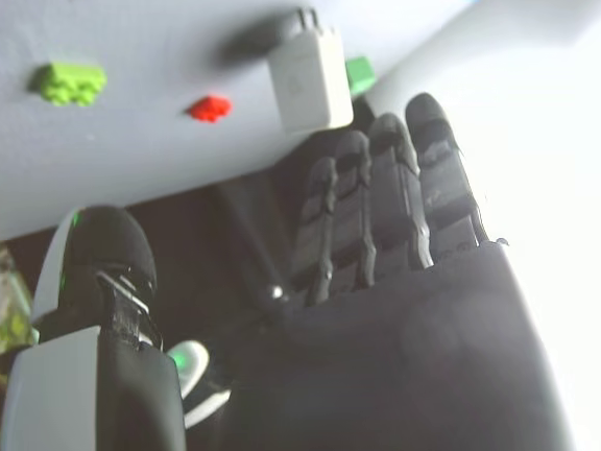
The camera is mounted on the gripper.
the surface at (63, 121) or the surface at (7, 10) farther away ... the surface at (63, 121)
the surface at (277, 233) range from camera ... 34 inches
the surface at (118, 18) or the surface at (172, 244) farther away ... the surface at (172, 244)
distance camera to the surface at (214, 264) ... 32 inches
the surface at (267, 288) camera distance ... 33 inches
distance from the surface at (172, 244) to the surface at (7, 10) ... 24 inches
